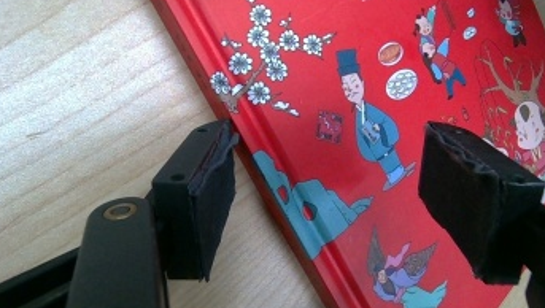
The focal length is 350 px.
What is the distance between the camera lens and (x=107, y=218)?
0.064m

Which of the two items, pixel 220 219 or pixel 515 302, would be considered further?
pixel 515 302

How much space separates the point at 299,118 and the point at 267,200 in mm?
28

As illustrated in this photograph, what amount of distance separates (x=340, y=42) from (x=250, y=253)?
72 millimetres

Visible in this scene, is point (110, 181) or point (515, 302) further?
point (515, 302)

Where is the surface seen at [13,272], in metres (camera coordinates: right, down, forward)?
(-0.062, 0.028, 0.087)

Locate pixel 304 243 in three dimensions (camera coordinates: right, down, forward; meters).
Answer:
(0.009, 0.025, 0.096)

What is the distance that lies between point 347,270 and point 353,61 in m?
0.064

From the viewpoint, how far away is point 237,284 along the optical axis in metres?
0.107

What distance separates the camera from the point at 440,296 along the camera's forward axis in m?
0.113

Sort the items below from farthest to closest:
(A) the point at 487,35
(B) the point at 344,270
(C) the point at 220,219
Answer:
(A) the point at 487,35 → (B) the point at 344,270 → (C) the point at 220,219

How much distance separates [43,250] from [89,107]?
38 millimetres

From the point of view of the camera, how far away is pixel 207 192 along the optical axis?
7.0 cm

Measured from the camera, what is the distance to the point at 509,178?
0.194ft

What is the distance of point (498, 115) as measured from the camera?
0.470 feet

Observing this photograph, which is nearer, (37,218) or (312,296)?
(37,218)

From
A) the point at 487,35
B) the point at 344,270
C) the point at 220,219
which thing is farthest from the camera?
the point at 487,35

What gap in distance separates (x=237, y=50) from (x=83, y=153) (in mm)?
49

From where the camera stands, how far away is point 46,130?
0.300ft

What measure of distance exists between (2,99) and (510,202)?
0.115 m

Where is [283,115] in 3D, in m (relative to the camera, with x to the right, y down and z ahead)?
(0.003, -0.011, 0.096)

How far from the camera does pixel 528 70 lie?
0.157 metres

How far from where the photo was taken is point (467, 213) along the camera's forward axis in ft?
0.227
